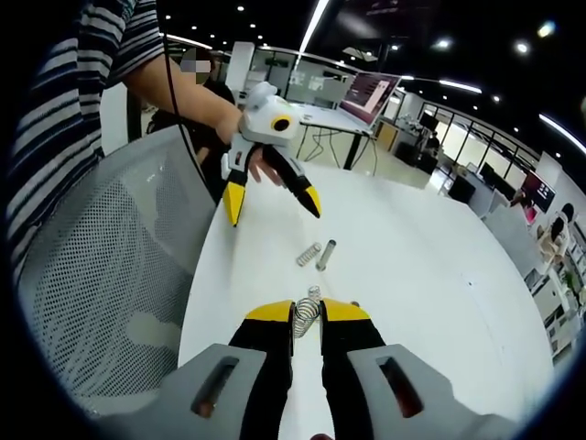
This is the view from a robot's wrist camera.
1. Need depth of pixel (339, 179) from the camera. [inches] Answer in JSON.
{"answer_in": 23.3}
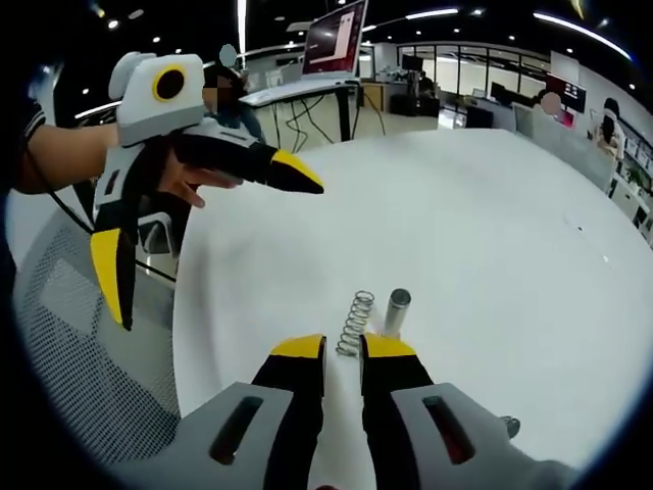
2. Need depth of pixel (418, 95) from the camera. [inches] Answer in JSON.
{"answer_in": 150.3}
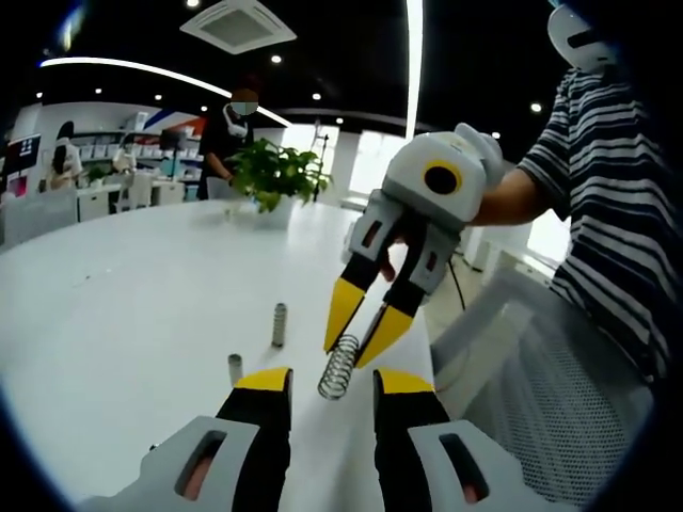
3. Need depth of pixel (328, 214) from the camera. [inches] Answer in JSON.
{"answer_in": 54.6}
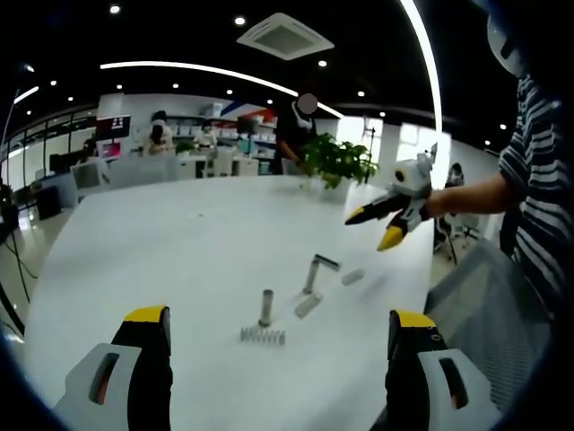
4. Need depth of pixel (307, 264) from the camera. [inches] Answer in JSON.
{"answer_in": 14.5}
